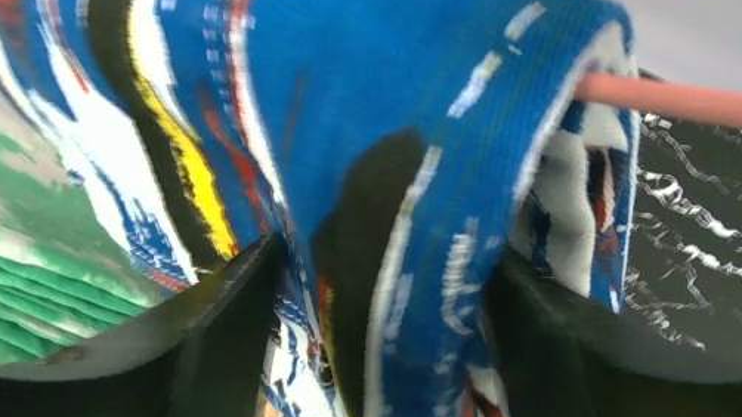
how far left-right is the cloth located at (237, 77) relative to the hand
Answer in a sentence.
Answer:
Measured sideways from the fingers, the position of the cloth located at (237, 77) is 0.029 m left.
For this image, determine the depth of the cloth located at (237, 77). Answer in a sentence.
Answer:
From the viewpoint of this photo, the cloth located at (237, 77) is 0.116 m away.
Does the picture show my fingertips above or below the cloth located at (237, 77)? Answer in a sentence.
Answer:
The fingertips appear below the cloth located at (237, 77) in the picture.
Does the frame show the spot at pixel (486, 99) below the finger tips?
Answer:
No.
